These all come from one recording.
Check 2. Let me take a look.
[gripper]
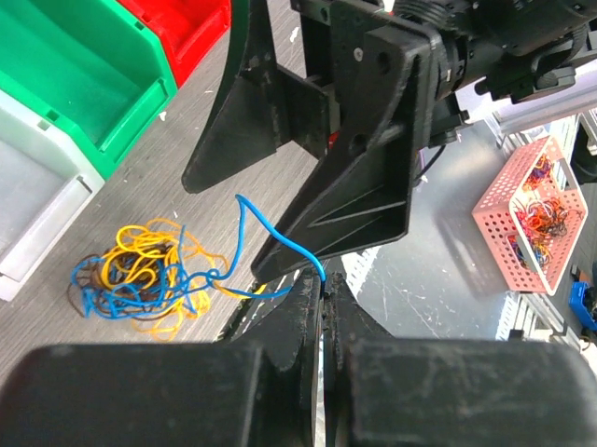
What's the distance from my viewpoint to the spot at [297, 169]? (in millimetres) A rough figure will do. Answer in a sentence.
The spot at [297, 169] sits about 529 mm away.
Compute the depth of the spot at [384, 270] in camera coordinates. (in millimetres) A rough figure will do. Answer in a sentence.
It's roughly 590 mm from the lens.
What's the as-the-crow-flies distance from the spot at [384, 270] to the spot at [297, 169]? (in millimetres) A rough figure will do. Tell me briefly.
200 mm
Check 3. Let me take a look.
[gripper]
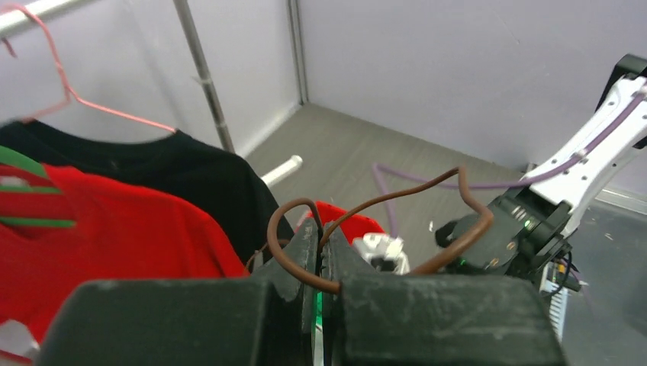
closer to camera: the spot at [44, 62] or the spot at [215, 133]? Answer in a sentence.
The spot at [44, 62] is nearer.
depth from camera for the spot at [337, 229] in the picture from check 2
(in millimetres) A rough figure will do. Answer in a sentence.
It's roughly 198 mm from the lens.
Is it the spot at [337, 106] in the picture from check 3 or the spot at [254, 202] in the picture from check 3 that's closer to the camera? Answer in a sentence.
The spot at [254, 202] in the picture from check 3 is closer to the camera.
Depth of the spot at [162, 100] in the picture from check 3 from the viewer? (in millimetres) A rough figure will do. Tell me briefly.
Somewhere near 709 mm.
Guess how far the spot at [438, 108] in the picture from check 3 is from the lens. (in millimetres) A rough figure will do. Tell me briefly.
907 mm from the camera.
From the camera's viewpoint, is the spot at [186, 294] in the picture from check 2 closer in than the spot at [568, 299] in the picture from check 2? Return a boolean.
True
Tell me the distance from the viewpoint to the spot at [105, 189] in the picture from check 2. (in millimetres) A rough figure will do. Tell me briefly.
Somewhere near 397 mm.
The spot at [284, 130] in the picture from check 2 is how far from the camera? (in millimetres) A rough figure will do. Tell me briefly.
263 mm or so.
